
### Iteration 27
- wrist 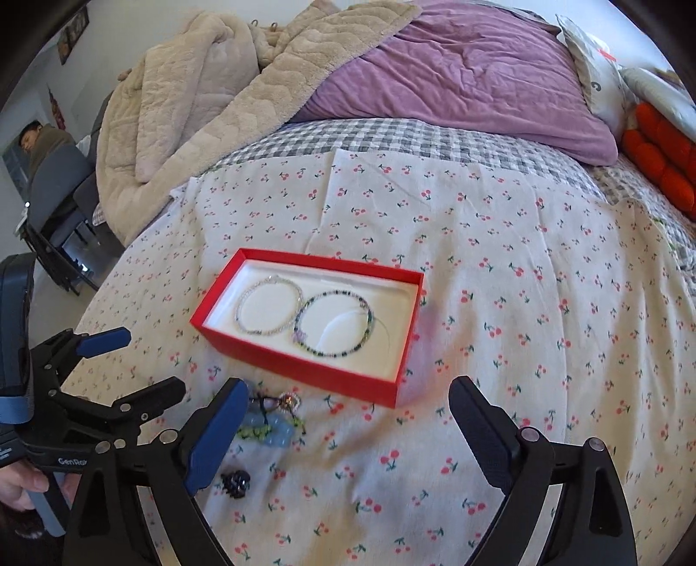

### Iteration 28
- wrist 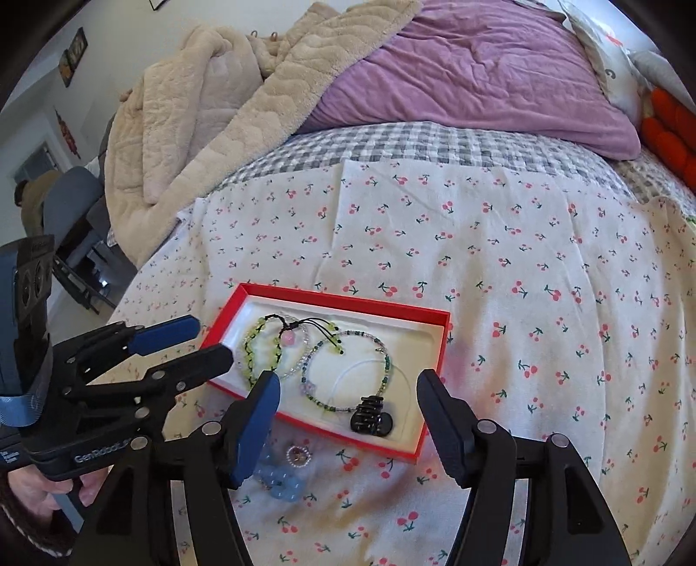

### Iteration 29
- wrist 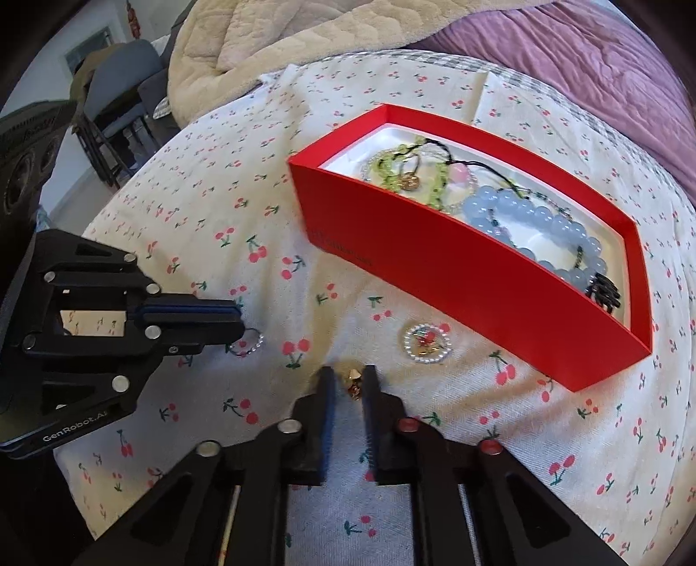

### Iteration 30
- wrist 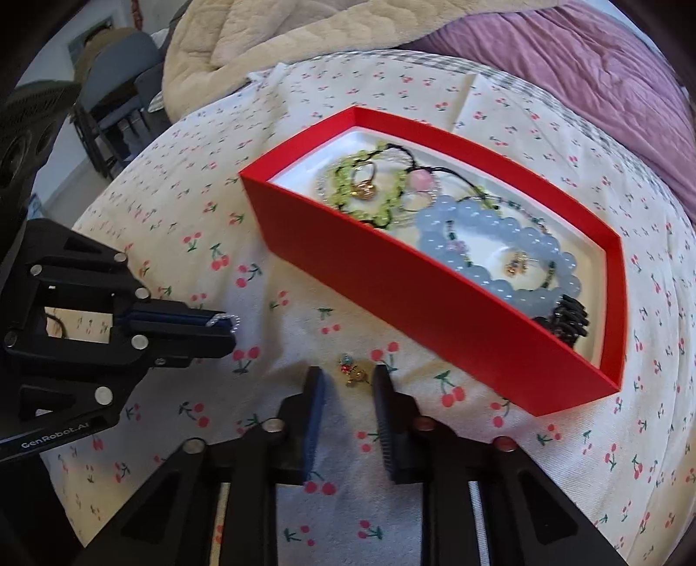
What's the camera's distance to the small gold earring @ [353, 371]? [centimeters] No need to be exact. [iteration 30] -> 12 cm.
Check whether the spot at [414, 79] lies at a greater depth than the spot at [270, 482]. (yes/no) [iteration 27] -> Yes.
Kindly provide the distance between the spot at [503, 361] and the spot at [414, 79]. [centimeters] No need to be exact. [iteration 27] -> 57 cm.
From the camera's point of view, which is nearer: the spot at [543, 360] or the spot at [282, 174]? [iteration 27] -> The spot at [543, 360].
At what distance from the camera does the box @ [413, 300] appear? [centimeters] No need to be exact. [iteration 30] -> 10 cm.
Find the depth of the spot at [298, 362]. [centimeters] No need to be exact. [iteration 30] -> 12 cm.
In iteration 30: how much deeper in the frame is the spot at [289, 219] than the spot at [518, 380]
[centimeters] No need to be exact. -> 2 cm.
